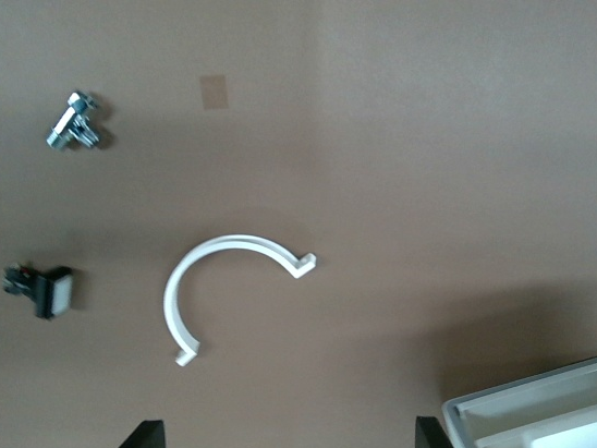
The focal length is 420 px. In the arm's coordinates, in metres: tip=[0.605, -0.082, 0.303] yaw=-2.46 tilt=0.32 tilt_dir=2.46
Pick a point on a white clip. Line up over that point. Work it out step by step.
White clip: at (297, 267)
Where the gripper would land: (288, 212)
Error right in the picture ≈ 0.008 m
Error up in the picture ≈ -0.057 m
Picture right, in the arm's axes = (cos(yaw), sin(yaw)) = (cos(-2.46), sin(-2.46)) = (-0.777, -0.630)
Picture up, in the arm's axes = (-sin(yaw), cos(yaw)) = (0.630, -0.777)
Move = error right × picture right + error up × picture up = 0.008 × (-0.777, -0.630) + (-0.057) × (0.630, -0.777) = (-0.042, 0.039) m
Target = tip + move = (0.605, -0.082) + (-0.042, 0.039) = (0.563, -0.043) m
Distance to move = √((-0.042)² + 0.039²) = 0.057 m
Already lined up (within 0.02 m)? 0.057 ≥ 0.02, so no
